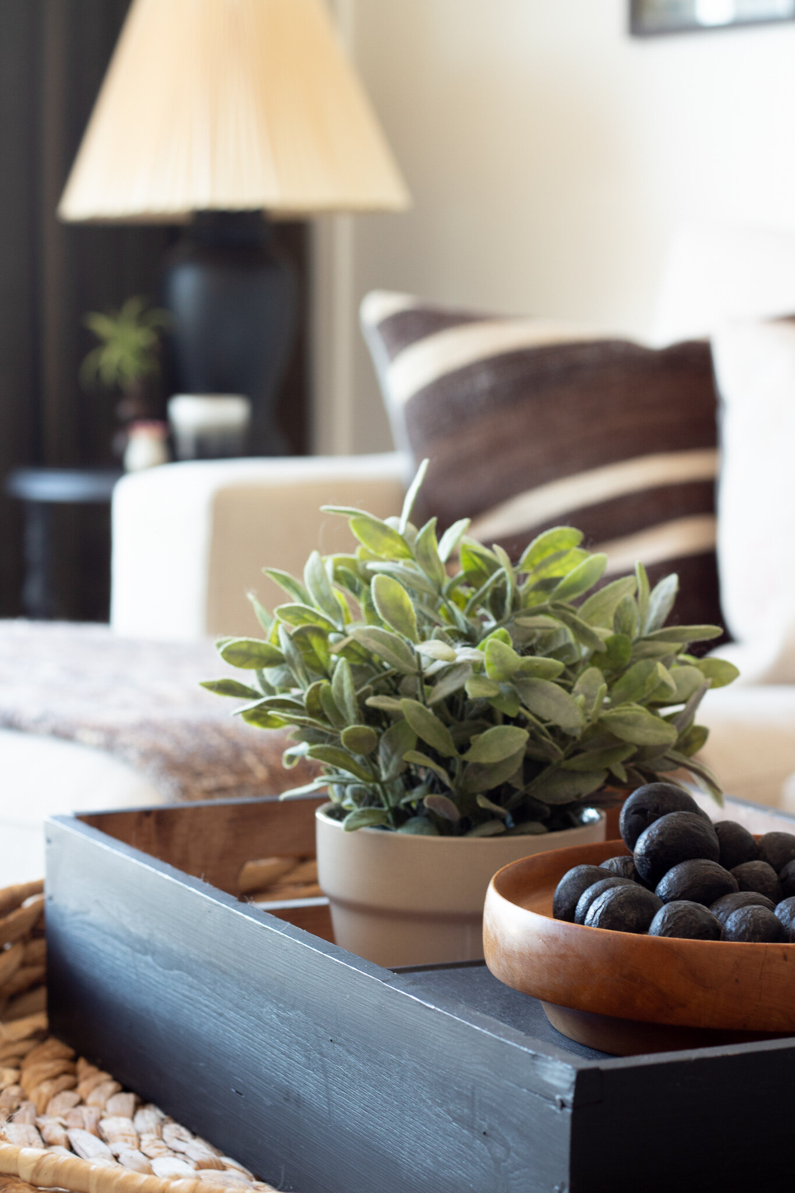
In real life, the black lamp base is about 31.9 cm long.
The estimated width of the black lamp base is 16.1 cm.
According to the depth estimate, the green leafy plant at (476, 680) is 113.3 cm from the camera.
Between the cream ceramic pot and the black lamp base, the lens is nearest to the cream ceramic pot.
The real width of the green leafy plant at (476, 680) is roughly 27.0 cm.
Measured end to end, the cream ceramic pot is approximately 14.9 cm.
